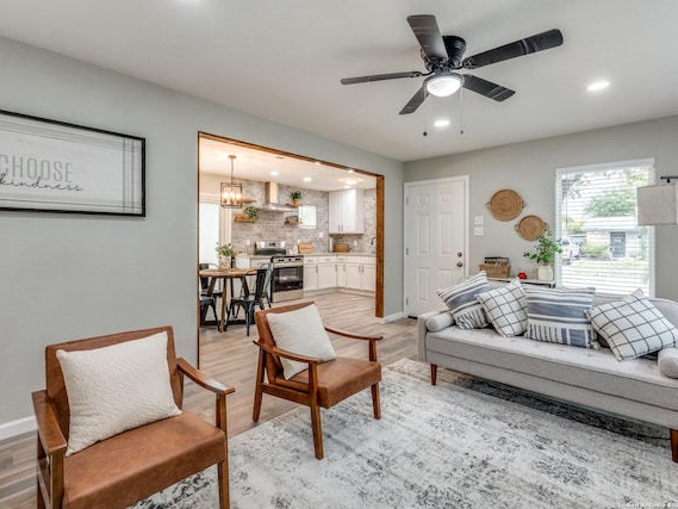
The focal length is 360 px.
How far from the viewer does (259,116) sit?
12.4ft

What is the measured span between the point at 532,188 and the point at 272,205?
4.94m

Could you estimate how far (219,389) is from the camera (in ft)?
5.42

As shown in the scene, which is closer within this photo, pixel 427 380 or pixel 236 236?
pixel 427 380

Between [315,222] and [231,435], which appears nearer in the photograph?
[231,435]

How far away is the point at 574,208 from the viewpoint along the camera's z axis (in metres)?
4.27

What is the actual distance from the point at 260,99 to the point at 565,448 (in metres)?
3.54

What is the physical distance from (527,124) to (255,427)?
4.01 meters

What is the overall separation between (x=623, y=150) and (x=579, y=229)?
954mm

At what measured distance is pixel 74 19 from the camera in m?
2.15

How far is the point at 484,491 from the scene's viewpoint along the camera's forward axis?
1.80m

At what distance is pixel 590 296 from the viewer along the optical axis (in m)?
2.79

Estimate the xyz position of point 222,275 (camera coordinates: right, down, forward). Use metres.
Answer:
(-1.60, 0.29, 4.96)

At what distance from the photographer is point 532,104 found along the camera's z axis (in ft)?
11.0

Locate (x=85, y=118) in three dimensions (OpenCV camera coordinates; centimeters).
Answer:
(-185, -99, 267)

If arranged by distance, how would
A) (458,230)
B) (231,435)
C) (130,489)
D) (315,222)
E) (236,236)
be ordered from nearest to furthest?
(130,489), (231,435), (458,230), (236,236), (315,222)

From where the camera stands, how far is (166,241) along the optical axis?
10.2 feet

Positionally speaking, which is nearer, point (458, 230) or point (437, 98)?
point (437, 98)

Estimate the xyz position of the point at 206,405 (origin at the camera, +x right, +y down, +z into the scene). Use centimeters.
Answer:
(-101, 116, 278)

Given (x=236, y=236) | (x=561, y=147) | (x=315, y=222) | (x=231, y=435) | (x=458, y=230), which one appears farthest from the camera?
(x=315, y=222)

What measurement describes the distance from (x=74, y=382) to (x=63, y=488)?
0.43 m

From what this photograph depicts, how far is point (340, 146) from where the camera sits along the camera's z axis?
4.76m

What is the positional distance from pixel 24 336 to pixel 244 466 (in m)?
1.75
